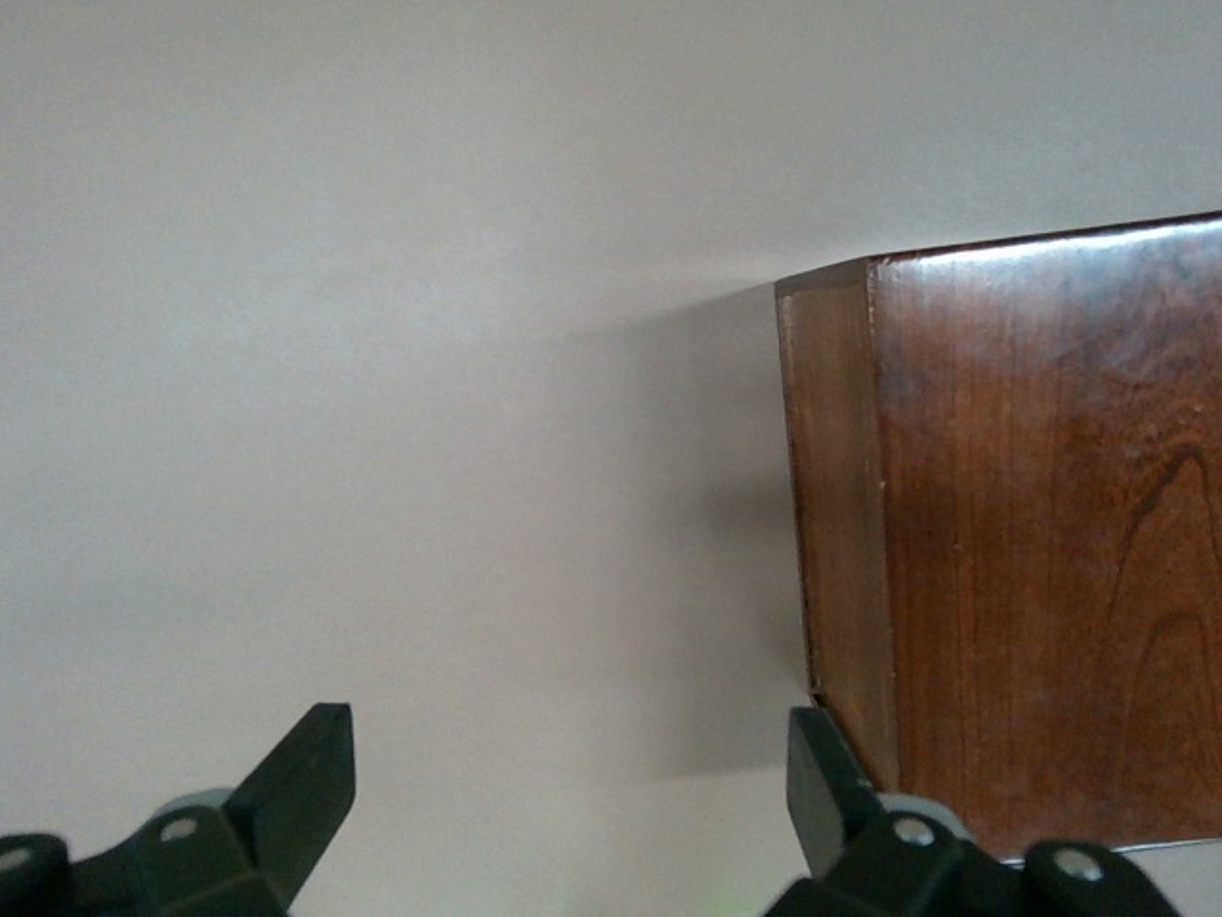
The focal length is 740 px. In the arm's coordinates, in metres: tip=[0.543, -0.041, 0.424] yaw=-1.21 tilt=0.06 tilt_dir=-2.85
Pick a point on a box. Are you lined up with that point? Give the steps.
Box: pixel (1011, 537)
Going straight down, the gripper lands at: (606, 464)
Error right in the image ≈ 0.215 m
Error up in the image ≈ -0.012 m
Image right, in the arm's axes = (cos(yaw), sin(yaw)) = (cos(-1.21), sin(-1.21)) = (0.353, -0.936)
Image up, in the arm's axes = (-sin(yaw), cos(yaw)) = (0.936, 0.353)
Move = error right × image right + error up × image up = 0.215 × (0.353, -0.936) + (-0.012) × (0.936, 0.353) = (0.065, -0.205) m
New position = tip + move = (0.543, -0.041) + (0.065, -0.205) = (0.608, -0.246) m
Length of the move = √(0.065² + (-0.205)²) = 0.215 m
Lined up (within 0.02 m)? 0.215 ≥ 0.02, so no
